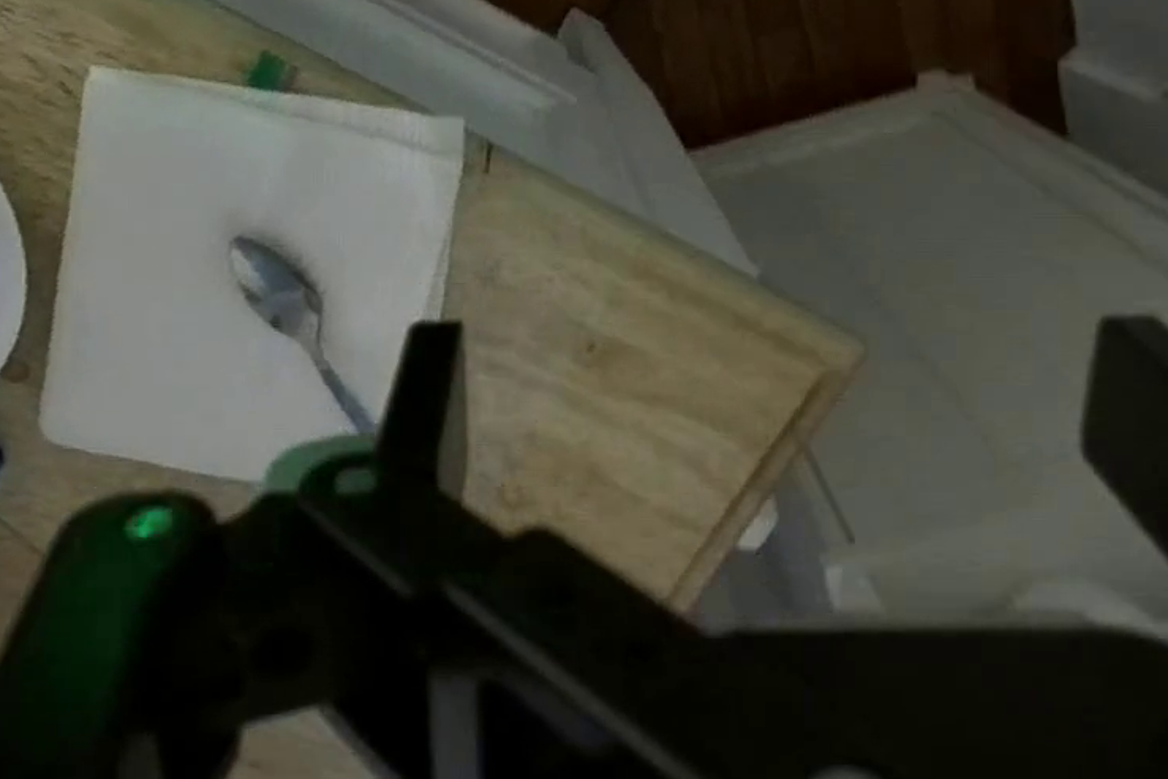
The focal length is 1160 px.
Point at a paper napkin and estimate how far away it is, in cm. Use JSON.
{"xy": [171, 267], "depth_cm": 46.9}
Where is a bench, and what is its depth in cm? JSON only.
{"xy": [615, 332], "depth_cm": 49.8}
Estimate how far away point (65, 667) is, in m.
0.090
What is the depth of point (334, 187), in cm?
46.4
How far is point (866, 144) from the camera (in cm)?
129.6
